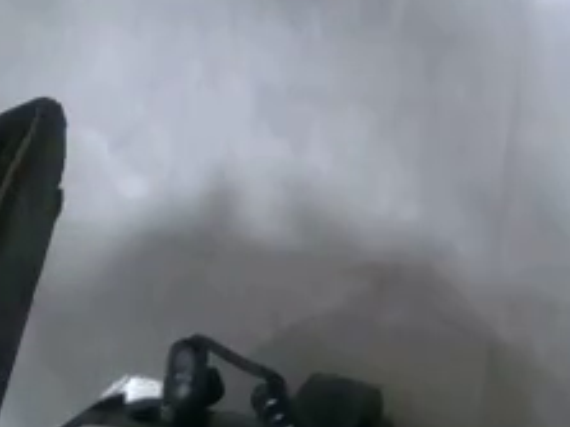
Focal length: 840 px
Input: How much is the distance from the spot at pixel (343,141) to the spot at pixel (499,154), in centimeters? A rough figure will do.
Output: My estimate is 13 cm.
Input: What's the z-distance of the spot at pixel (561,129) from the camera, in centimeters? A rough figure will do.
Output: Roughly 64 cm from the viewpoint.
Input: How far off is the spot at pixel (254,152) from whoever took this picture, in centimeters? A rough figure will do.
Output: 74 cm or so.
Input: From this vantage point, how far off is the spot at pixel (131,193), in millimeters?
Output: About 790 mm.
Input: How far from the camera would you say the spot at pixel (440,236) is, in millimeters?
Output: Somewhere near 680 mm.
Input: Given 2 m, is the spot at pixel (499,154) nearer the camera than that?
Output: yes
